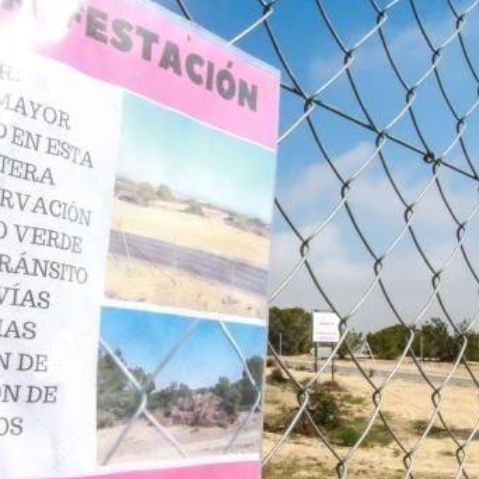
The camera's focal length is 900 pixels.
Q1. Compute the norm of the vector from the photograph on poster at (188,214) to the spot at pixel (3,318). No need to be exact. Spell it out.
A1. Twelve centimetres

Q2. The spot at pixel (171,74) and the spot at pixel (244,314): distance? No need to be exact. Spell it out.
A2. Twelve centimetres

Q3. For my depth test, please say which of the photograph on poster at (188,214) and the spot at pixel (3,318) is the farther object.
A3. The photograph on poster at (188,214)

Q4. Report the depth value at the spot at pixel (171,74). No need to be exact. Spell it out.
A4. Forty-four centimetres

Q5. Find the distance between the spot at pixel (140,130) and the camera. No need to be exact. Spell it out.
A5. Forty-one centimetres

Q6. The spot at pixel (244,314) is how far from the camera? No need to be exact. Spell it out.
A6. Forty-six centimetres

